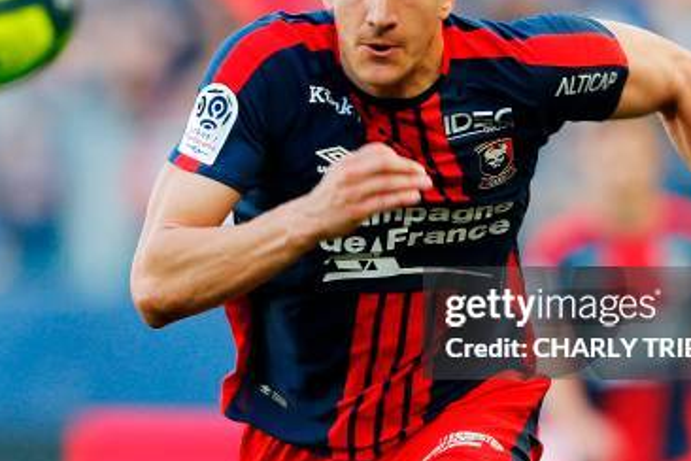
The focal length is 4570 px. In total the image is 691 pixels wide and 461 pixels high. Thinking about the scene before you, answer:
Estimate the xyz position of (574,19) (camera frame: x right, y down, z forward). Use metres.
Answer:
(0.65, -0.60, 12.98)

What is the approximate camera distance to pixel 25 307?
21058mm

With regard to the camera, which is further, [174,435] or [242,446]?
[174,435]

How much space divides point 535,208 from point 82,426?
4.02 meters

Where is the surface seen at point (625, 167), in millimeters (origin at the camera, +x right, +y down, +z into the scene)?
(1151, -260, 18771)

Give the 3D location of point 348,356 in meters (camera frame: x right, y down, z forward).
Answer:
(0.01, 0.34, 12.53)

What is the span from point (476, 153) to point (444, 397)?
2.22 ft

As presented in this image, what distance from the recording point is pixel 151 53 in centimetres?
2603

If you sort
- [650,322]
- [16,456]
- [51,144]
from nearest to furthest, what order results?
[650,322] → [16,456] → [51,144]

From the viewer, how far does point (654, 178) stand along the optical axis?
18913mm

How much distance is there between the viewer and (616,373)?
17.1m

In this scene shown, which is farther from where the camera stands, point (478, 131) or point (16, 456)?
point (16, 456)

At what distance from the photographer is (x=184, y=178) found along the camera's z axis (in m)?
11.7

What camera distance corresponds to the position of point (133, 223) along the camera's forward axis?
22.6 meters

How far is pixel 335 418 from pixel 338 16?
4.10ft

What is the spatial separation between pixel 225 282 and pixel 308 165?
1142 millimetres

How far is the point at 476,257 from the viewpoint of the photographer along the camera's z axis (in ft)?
41.7

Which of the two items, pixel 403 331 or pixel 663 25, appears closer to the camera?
pixel 403 331

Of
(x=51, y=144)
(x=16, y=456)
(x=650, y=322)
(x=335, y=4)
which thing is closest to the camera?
(x=335, y=4)

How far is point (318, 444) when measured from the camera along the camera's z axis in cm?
1270

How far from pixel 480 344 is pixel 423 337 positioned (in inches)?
8.0

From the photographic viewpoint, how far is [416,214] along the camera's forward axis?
40.8 ft

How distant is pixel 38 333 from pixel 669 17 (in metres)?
6.44
